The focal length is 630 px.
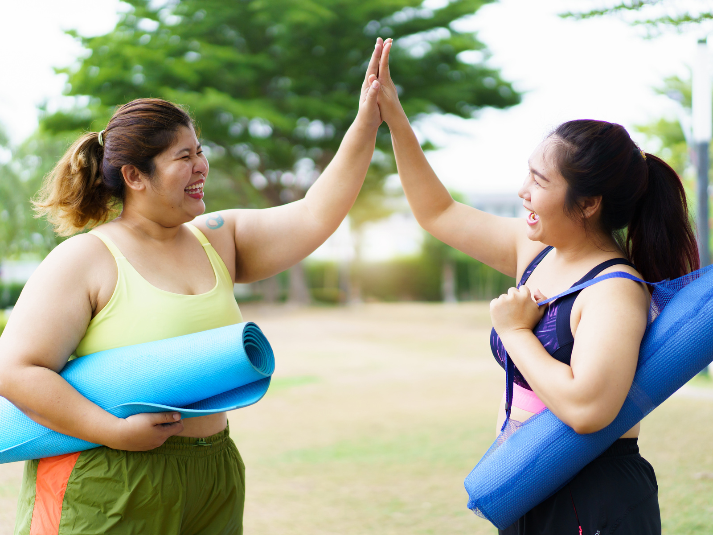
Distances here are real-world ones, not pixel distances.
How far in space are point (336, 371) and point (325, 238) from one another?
812cm

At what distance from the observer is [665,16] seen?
4.49 metres

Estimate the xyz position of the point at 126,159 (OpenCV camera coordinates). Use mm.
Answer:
(-613, -287, 1684)

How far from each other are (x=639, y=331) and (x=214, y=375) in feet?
3.21

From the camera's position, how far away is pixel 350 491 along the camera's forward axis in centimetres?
453

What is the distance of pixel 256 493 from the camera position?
4.54 m

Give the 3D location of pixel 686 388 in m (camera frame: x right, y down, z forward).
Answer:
(4.13, 1.52, 7.80)

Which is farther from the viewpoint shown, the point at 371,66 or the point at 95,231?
the point at 371,66

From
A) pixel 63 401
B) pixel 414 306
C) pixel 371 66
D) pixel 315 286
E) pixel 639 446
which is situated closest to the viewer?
pixel 63 401

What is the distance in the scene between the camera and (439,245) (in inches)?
1039

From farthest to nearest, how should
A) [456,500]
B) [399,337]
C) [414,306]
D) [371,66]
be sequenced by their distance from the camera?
[414,306] → [399,337] → [456,500] → [371,66]

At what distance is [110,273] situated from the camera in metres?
1.58

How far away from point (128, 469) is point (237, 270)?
0.72 metres

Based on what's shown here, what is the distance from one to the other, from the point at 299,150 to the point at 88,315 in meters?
17.6

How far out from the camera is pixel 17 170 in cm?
1773

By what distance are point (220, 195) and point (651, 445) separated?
20539 mm

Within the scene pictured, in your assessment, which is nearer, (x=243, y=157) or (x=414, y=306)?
(x=243, y=157)

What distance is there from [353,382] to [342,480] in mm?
4238

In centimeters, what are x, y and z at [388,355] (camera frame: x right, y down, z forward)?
(60, 162, 1160)

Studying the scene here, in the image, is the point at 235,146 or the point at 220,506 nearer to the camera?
the point at 220,506

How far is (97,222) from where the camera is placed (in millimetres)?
1847

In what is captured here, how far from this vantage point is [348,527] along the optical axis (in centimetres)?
388

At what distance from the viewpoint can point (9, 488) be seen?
4.55 metres
